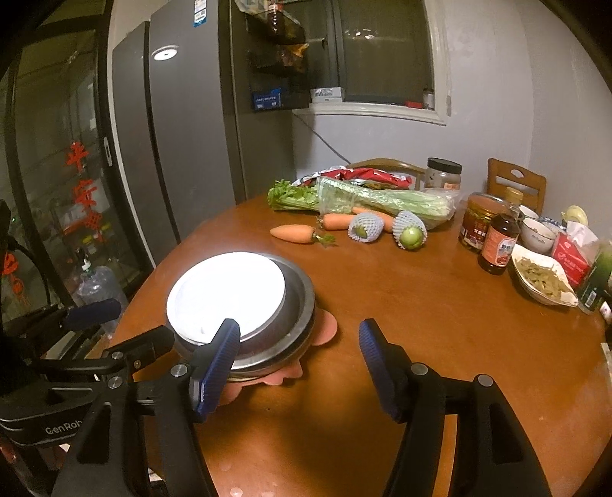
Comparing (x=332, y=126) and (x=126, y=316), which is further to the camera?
(x=332, y=126)

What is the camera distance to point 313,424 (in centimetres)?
17.4

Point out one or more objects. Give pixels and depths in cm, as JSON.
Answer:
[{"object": "pink mat", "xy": [325, 329], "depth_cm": 23.2}, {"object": "metal bowl", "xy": [298, 302], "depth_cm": 20.7}]

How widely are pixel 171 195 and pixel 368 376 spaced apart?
121.6cm

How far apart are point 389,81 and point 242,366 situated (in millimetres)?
1506

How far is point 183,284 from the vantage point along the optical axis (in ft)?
0.676

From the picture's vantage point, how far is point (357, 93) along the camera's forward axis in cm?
111.6

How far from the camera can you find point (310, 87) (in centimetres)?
116.4

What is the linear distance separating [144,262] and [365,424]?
1.878 meters

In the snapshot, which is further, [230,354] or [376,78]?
[376,78]

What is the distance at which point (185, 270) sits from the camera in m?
0.373

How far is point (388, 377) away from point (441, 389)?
21 millimetres

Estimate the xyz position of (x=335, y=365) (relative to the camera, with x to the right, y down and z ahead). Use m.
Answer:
(0.034, 0.107, 0.225)

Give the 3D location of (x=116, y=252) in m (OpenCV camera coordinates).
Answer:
(-1.356, -0.065, 1.331)

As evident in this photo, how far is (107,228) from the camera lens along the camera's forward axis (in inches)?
48.42

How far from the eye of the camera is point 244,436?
0.533ft

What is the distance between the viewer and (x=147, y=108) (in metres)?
0.802

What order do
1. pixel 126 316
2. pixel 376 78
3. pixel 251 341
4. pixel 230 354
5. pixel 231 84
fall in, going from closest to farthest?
1. pixel 230 354
2. pixel 251 341
3. pixel 126 316
4. pixel 231 84
5. pixel 376 78
